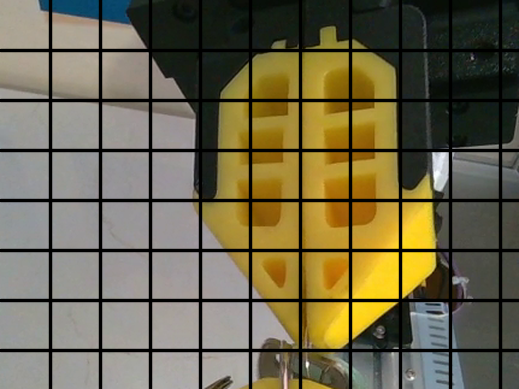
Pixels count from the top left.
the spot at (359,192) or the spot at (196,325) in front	the spot at (359,192)
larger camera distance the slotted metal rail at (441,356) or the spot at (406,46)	the slotted metal rail at (441,356)
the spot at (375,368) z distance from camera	44.7 cm
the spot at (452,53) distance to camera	12.8 cm
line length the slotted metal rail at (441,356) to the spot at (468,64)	40.6 cm
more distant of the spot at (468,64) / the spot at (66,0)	the spot at (66,0)
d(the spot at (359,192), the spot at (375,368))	40.1 cm
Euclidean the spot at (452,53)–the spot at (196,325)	39.7 cm
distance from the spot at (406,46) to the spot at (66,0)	76.7 cm
